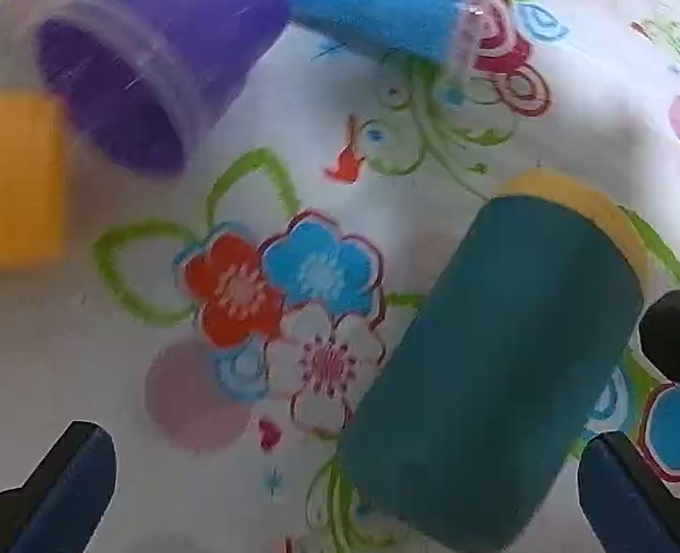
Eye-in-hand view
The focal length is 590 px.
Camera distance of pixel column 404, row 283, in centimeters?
Pixel column 404, row 283 sits about 21.2 cm away.
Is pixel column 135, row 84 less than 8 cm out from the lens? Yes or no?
no
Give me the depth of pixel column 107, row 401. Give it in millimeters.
Pixel column 107, row 401 sits about 180 mm away.
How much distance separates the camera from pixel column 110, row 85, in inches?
Roughly 7.5 in from the viewpoint.
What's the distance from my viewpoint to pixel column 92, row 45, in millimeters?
Maybe 176 mm.
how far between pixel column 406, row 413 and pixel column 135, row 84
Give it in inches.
About 5.6 in.
